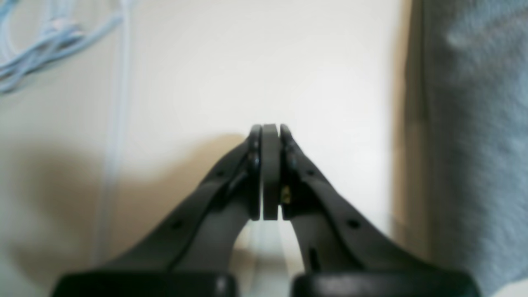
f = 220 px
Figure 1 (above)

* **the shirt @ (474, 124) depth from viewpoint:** 12.8cm
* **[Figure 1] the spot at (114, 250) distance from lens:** 13.8cm
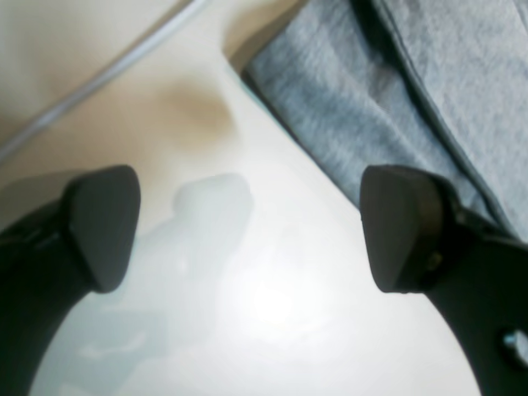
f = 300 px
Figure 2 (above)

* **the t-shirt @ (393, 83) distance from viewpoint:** 21.4cm
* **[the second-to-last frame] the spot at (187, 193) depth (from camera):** 14.0cm
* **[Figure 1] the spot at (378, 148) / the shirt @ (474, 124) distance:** 5.3cm
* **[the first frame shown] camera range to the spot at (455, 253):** 12.6cm
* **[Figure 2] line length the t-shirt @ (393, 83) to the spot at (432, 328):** 18.3cm
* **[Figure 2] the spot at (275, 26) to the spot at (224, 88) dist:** 5.0cm
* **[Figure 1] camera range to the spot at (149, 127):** 14.3cm
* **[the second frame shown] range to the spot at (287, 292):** 17.8cm
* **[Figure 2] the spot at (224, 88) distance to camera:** 16.2cm
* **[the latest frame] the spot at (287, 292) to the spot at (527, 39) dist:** 32.6cm
